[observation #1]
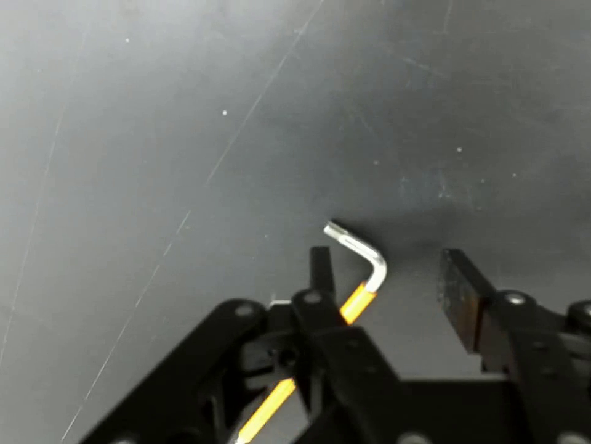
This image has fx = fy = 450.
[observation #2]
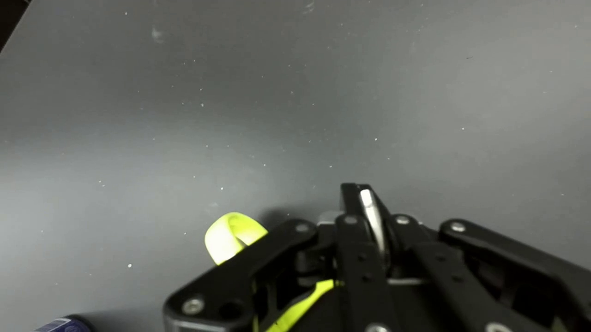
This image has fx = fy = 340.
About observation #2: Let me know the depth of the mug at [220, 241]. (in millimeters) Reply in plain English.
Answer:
The estimated depth of the mug at [220, 241] from the camera is 187mm.
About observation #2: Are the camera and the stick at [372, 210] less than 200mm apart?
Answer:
yes
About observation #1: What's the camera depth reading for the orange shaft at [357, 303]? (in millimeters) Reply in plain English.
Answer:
The distance between the camera and the orange shaft at [357, 303] comes out to 199mm.
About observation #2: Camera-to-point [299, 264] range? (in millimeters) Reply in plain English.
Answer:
Seen from the camera, point [299, 264] lies at a depth of 116mm.
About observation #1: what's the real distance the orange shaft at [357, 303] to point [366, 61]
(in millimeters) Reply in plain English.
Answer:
The 3D distance between the orange shaft at [357, 303] and point [366, 61] comes to 102mm.
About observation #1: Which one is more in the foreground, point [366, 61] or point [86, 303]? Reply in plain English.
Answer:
Of point [86, 303] and point [366, 61], the one nearer the lens is point [366, 61].
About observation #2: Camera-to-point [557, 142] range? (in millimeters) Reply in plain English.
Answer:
The distance between the camera and point [557, 142] comes out to 242mm.
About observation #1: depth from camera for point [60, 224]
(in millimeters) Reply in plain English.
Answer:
Point [60, 224] appears at a camera distance of 223mm.
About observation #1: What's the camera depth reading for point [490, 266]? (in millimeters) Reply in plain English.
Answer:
Point [490, 266] is at a depth of 182mm.
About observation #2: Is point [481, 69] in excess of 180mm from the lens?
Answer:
yes
